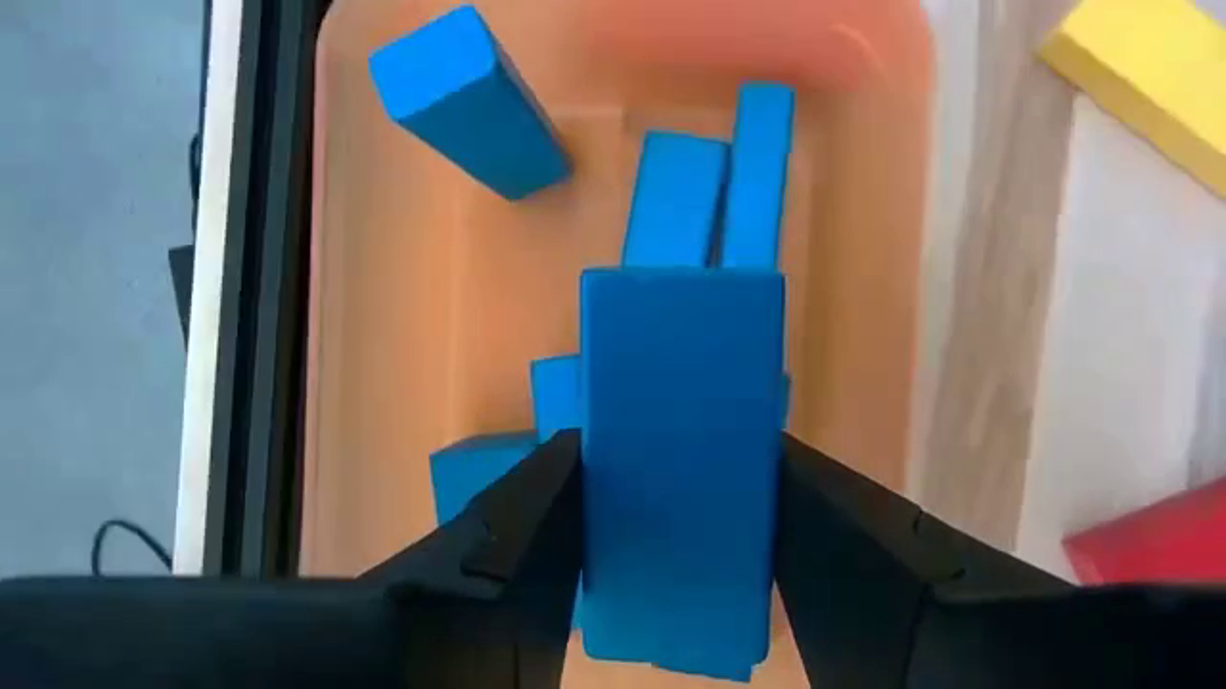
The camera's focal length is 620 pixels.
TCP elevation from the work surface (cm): 7.4
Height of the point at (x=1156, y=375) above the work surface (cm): 0.0
